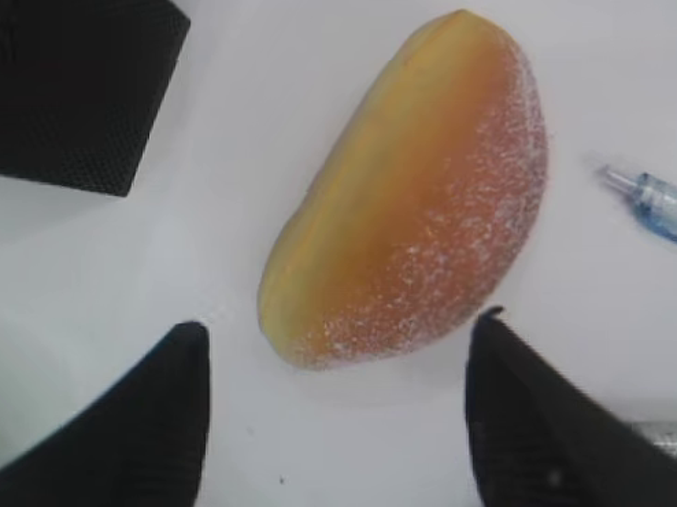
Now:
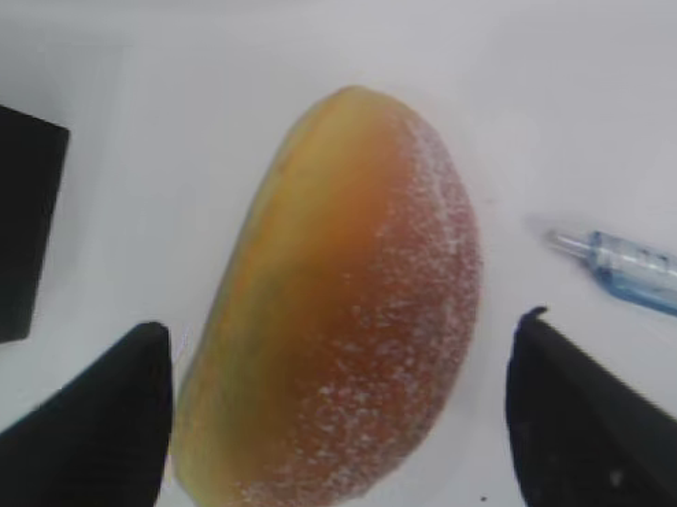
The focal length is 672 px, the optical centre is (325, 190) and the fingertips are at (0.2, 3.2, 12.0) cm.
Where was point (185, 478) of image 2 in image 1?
[270, 317]
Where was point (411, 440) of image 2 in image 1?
[471, 302]
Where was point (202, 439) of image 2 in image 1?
[292, 280]
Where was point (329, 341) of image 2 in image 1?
[421, 212]
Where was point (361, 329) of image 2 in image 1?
[449, 205]
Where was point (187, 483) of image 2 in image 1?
[269, 323]
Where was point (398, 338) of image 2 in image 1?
[481, 216]
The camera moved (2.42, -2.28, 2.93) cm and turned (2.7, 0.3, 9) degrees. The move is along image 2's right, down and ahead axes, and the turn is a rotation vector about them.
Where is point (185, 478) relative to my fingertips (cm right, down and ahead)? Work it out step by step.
Match in image 1: (270, 317)
Lens distortion: small
With the camera's turn undone = (270, 317) rotated by (-2.7, -0.3, -9) degrees = (289, 357)
Shift in y = 357 - 478 = -121 px
Pixels from centre = 357 - 190 = 167 px
Depth = (focal length * move down - pixels from centre * move ahead) / shift = (672 * (-2.28) - 167 * 2.93) / (-121) = (-1532.16 - 489.31) / (-121) = -2021.47 / (-121) = 16.7 cm
Right of the camera = (x - centre x) * depth / focal length = (185 - 325) * 16.7 / 672 = -3.5 cm
Down from the camera = (y - centre y) * depth / focal length = (478 - 190) * 16.7 / 672 = 7.2 cm
From the fingertips = (right, down, depth) - fingertips = (-3.5, 7.2, 16.7) - (0.2, 3.2, 12.0) = (-3.7, 4.0, 4.7) cm
Between the fingers? no
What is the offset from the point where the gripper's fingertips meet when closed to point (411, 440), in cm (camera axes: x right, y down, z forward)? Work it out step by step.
Match in image 1: (471, 302)
Lens distortion: small
With the camera's turn undone = (471, 302) rotated by (-2.7, -0.3, -9) degrees = (487, 310)
Shift in y = 310 - 440 = -130 px
Pixels from centre = 310 - 190 = 120 px
Depth = (focal length * move down - pixels from centre * move ahead) / shift = (672 * (-2.28) - 120 * 2.93) / (-130) = (-1532.16 - 351.6) / (-130) = -1883.76 / (-130) = 14.5 cm
Right of the camera = (x - centre x) * depth / focal length = (411 - 325) * 14.5 / 672 = 1.9 cm
Down from the camera = (y - centre y) * depth / focal length = (440 - 190) * 14.5 / 672 = 5.4 cm
From the fingertips = (right, down, depth) - fingertips = (1.9, 5.4, 14.5) - (0.2, 3.2, 12.0) = (1.7, 2.2, 2.5) cm
Between the fingers? no
